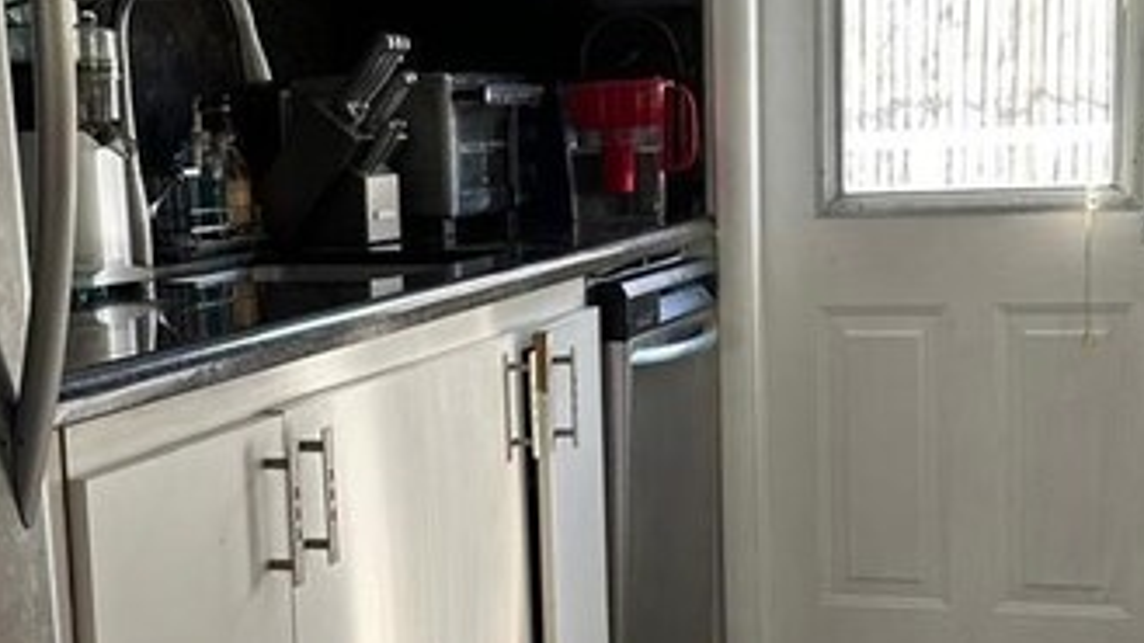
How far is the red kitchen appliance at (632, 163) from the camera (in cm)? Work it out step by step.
Endpoints: (625, 78), (625, 229)
Physical size ~ 25.4 cm
Size in pixels = 229 - 78 = 151 px
Focal length ~ 2040 px
Distance = focal length * physical size / size in pixels = 2040 * 25.4 / 151 = 343.2 cm
